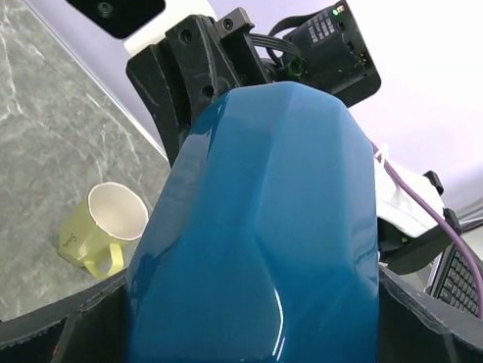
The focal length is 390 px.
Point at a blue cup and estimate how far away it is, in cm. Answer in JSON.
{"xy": [252, 276], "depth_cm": 9.2}
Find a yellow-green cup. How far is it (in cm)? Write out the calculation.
Position in the image: (110, 219)
Endpoints: (80, 266), (128, 188)
Span in pixels = √((128 - 80)² + (266 - 188)²) = 92 px
Real span ≈ 12.1 cm
Depth = focal length × real span / span in pixels = 390 × 12.1 / 92 = 51.3 cm
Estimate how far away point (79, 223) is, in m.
0.467
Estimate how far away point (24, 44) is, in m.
0.630
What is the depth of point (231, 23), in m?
0.210
